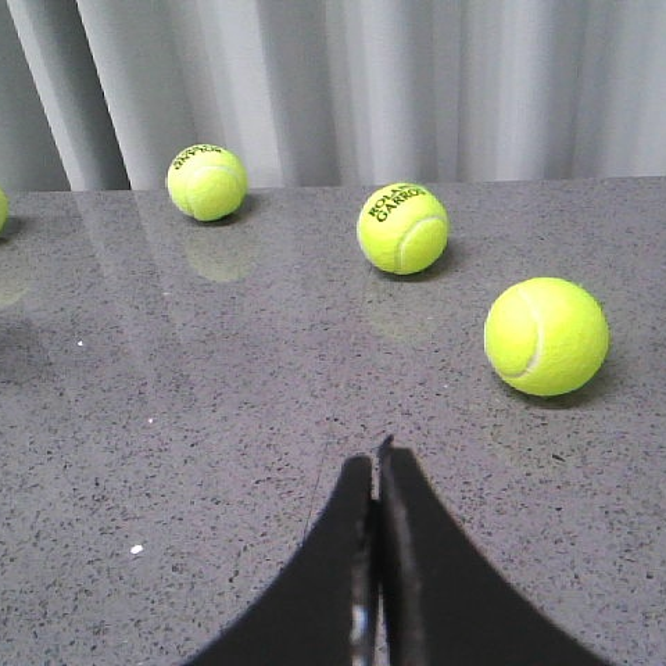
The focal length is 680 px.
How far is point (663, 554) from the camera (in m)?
0.303
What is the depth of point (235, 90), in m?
0.649
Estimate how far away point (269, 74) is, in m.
0.626
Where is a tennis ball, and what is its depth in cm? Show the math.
Position in the image: (545, 333)
Edges: (484, 337), (608, 337)
Span in pixels = 608 - 484 = 124 px
Physical span: about 6.5 cm
Depth = focal length * physical span / span in pixels = 680 * 6.5 / 124 = 35.6 cm
